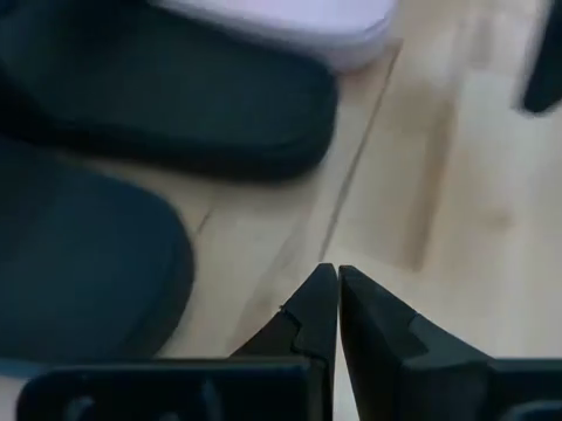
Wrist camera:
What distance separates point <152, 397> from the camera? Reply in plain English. Roughly 3.6 cm.
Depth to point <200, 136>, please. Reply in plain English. Somewhere near 19.7 cm.
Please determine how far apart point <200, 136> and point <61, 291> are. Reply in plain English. Around 9.6 cm.
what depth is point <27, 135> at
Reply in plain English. Maybe 20.3 cm.
